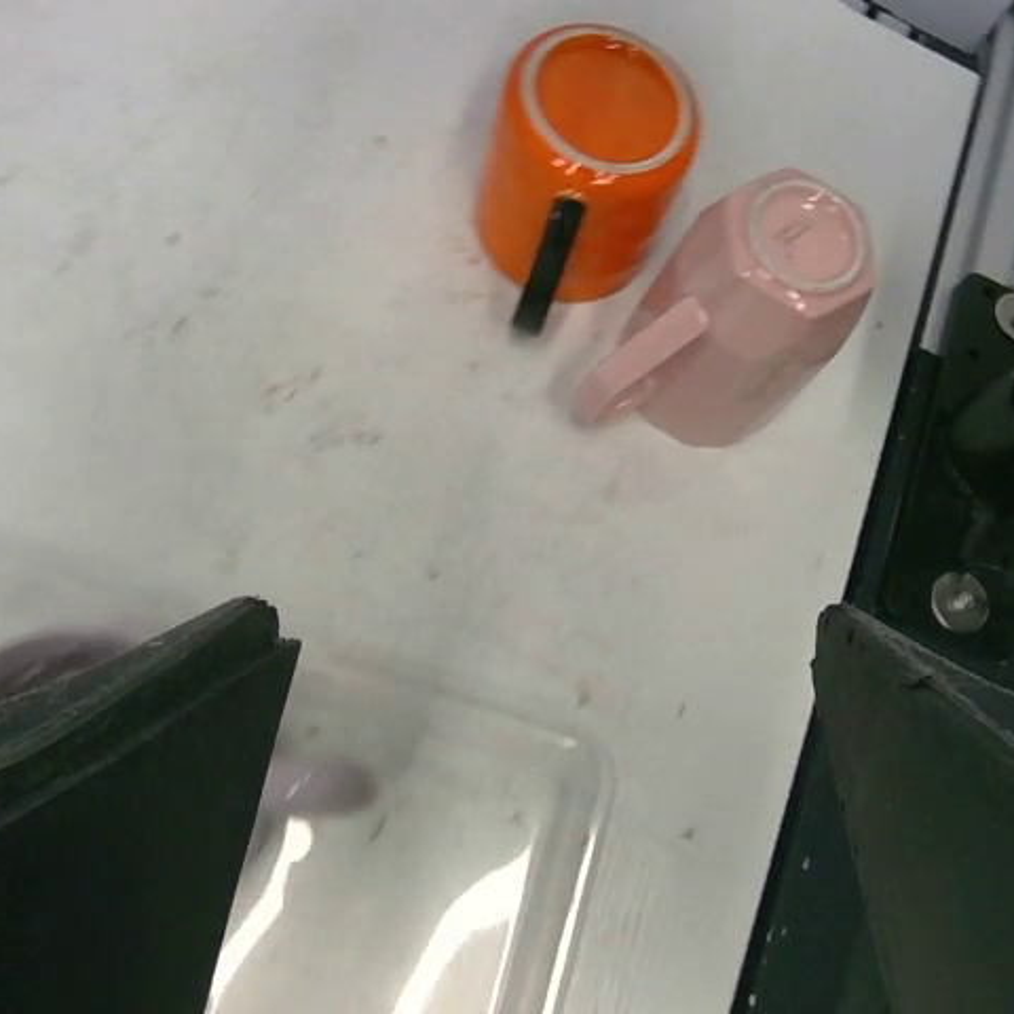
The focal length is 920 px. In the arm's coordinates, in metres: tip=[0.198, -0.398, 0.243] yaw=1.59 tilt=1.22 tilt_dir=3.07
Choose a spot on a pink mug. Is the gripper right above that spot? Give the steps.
Pink mug: at (757, 294)
Going straight down, the gripper lands at: (431, 741)
Offset right in the image ≈ 0.099 m
Offset up in the image ≈ 0.150 m
Image right, in the arm's axes = (cos(yaw), sin(yaw)) = (cos(1.59), sin(1.59)) = (-0.019, 1.000)
Image up, in the arm's axes = (-sin(yaw), cos(yaw)) = (-1.000, -0.019)
Move = offset right × image right + offset up × image up = 0.099 × (-0.019, 1.000) + 0.150 × (-1.000, -0.019) = (-0.152, 0.096) m
Target = tip + move = (0.198, -0.398) + (-0.152, 0.096) = (0.046, -0.302) m
Distance to move = √((-0.152)² + 0.096²) = 0.180 m
Lined up (within 0.02 m)? 0.180 ≥ 0.02, so no
